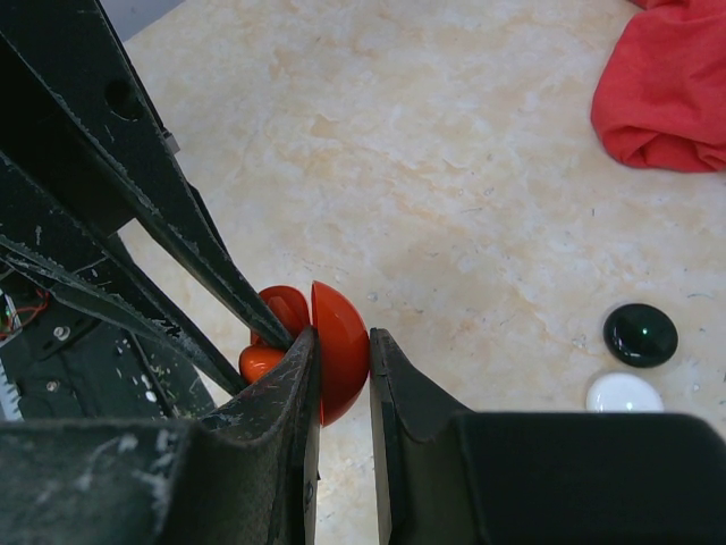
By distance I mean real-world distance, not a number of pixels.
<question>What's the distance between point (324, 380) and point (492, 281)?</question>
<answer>About 274 mm.</answer>
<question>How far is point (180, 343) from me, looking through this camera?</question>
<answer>About 115 mm.</answer>
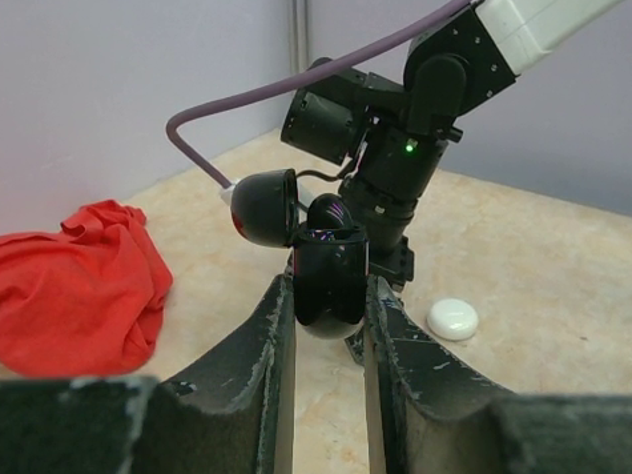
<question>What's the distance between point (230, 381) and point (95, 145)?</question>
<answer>About 701 mm.</answer>
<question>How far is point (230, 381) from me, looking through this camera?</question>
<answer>About 78 mm.</answer>
